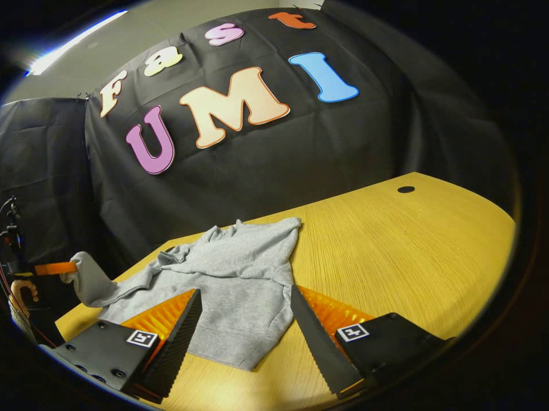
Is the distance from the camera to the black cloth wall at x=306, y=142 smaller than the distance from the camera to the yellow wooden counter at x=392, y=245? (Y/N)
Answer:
N.
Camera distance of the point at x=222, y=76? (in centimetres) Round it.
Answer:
54 cm.
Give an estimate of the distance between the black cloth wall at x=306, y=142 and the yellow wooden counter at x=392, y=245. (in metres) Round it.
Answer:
The distance is about 0.48 m.
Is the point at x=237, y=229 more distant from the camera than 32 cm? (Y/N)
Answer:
Y.
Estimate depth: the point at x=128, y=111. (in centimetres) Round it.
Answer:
It's roughly 57 cm from the lens.
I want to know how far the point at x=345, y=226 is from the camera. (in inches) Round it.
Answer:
Roughly 15 in.
